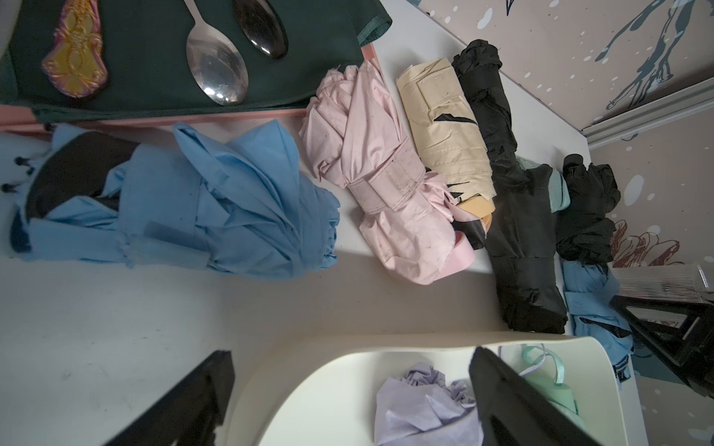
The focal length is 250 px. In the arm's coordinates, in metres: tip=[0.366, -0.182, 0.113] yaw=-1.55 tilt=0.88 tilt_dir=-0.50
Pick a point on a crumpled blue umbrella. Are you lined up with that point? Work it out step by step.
Crumpled blue umbrella: pixel (216, 208)
Where the gripper would land, going straight down: (280, 327)
Offset right in the picture ≈ -0.052 m
Offset up in the picture ≈ 0.060 m
Picture right, in the arm's axes = (cos(yaw), sin(yaw)) = (cos(-1.55), sin(-1.55)) = (0.021, -1.000)
Picture up, in the arm's axes = (-sin(yaw), cos(yaw)) = (1.000, 0.021)
Move = offset right · picture right + offset up · picture up = -0.052 · (0.021, -1.000) + 0.060 · (1.000, 0.021) = (0.059, 0.053) m
Goal = tip + move = (0.366, -0.182) + (0.059, 0.053) = (0.425, -0.129) m
Distance to move = √(0.059² + 0.053²) = 0.079 m
Lined up (within 0.02 m)? 0.079 ≥ 0.02, so no
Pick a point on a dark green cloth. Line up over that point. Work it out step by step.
Dark green cloth: pixel (154, 77)
Where the gripper would land, going straight down: (280, 327)
Offset right in the picture ≈ -0.095 m
Offset up in the picture ≈ 0.149 m
Picture right, in the arm's axes = (cos(yaw), sin(yaw)) = (cos(-1.55), sin(-1.55)) = (0.021, -1.000)
Picture up, in the arm's axes = (-sin(yaw), cos(yaw)) = (1.000, 0.021)
Move = offset right · picture right + offset up · picture up = -0.095 · (0.021, -1.000) + 0.149 · (1.000, 0.021) = (0.147, 0.098) m
Goal = tip + move = (0.366, -0.182) + (0.147, 0.098) = (0.513, -0.084) m
Distance to move = √(0.147² + 0.098²) = 0.177 m
Lined up before moving (within 0.02 m)? 0.177 ≥ 0.02, so no
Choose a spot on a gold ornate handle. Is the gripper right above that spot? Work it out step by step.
Gold ornate handle: pixel (74, 58)
Where the gripper would land, going straight down: (280, 327)
Offset right in the picture ≈ -0.130 m
Offset up in the picture ≈ 0.143 m
Picture right, in the arm's axes = (cos(yaw), sin(yaw)) = (cos(-1.55), sin(-1.55)) = (0.021, -1.000)
Picture up, in the arm's axes = (-sin(yaw), cos(yaw)) = (1.000, 0.021)
Move = offset right · picture right + offset up · picture up = -0.130 · (0.021, -1.000) + 0.143 · (1.000, 0.021) = (0.140, 0.133) m
Goal = tip + move = (0.366, -0.182) + (0.140, 0.133) = (0.506, -0.049) m
Distance to move = √(0.140² + 0.133²) = 0.193 m
Lined up (within 0.02 m)? 0.193 ≥ 0.02, so no
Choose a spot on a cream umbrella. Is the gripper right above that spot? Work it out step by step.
Cream umbrella: pixel (444, 128)
Where the gripper would land, going straight down: (280, 327)
Offset right in the picture ≈ 0.143 m
Offset up in the picture ≈ 0.173 m
Picture right, in the arm's axes = (cos(yaw), sin(yaw)) = (cos(-1.55), sin(-1.55)) = (0.021, -1.000)
Picture up, in the arm's axes = (-sin(yaw), cos(yaw)) = (1.000, 0.021)
Move = offset right · picture right + offset up · picture up = 0.143 · (0.021, -1.000) + 0.173 · (1.000, 0.021) = (0.176, -0.139) m
Goal = tip + move = (0.366, -0.182) + (0.176, -0.139) = (0.542, -0.321) m
Distance to move = √(0.176² + (-0.139)²) = 0.224 m
Lined up (within 0.02 m)? 0.224 ≥ 0.02, so no
